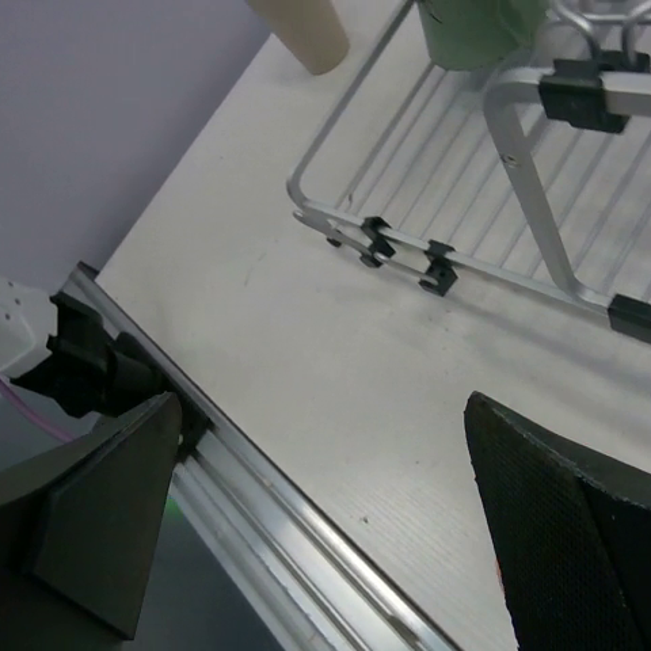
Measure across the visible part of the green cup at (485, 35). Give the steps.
True size ≈ 9.3 cm
Opposite edges: (425, 35), (535, 35)
Apparent size = 535 - 425 = 110 px
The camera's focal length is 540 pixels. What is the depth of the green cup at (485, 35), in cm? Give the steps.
Distance = focal length × true size / apparent size = 540 × 9.3 / 110 = 45.7 cm
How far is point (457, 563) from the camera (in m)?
0.36
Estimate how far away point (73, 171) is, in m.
0.70
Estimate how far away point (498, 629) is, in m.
0.33
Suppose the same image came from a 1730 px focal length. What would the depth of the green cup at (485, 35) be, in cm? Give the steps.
Distance = focal length × true size / apparent size = 1730 × 9.3 / 110 = 146.3 cm
